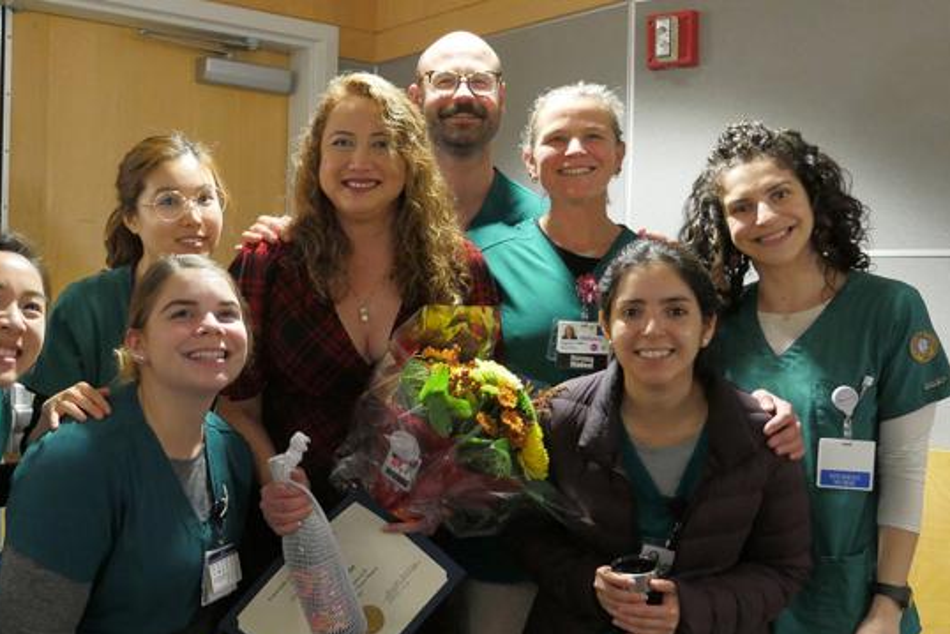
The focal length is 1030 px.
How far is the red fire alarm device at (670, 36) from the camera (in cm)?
320.7
